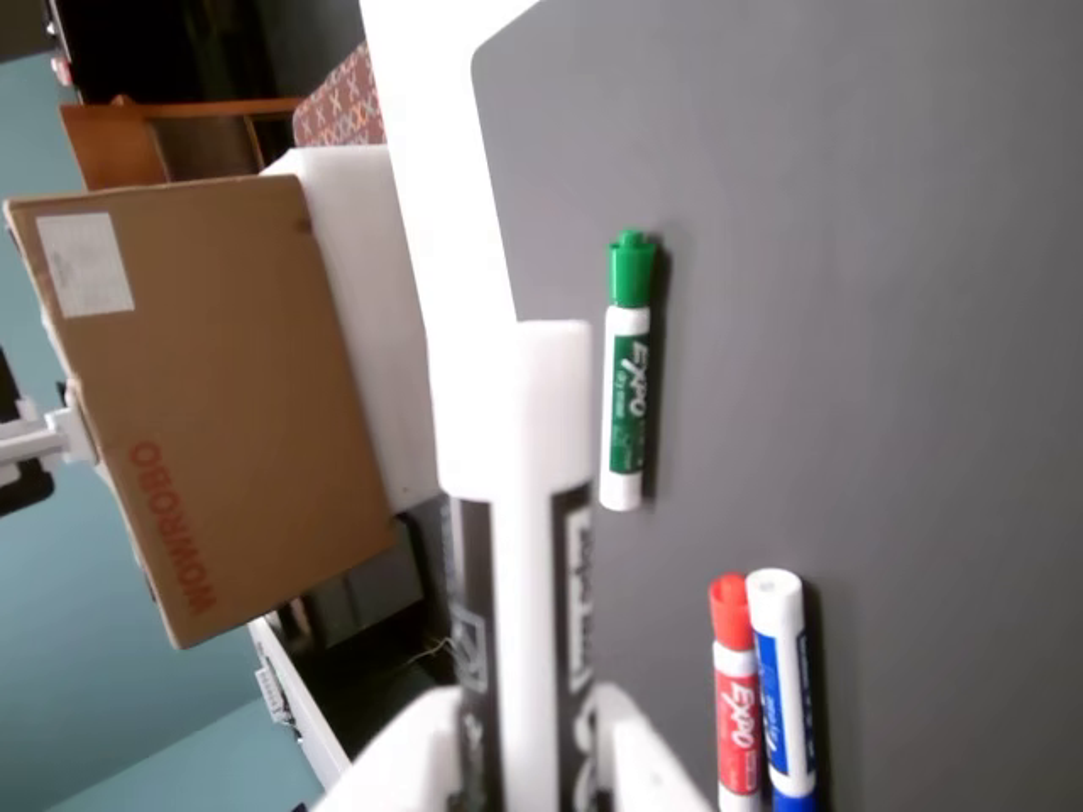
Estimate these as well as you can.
<question>Planning a pinch grasp on the green marker seen at [626, 374]: how wide is it in inches?</question>
<answer>approximately 0.7 inches</answer>
<question>How long is the green marker seen at [626, 374] from one end to the other in inches?</question>
<answer>approximately 4.8 inches</answer>
<question>Estimate the distance between the camera and the red marker seen at [731, 713]. I need it in inches.</question>
<answer>approximately 9.5 inches</answer>
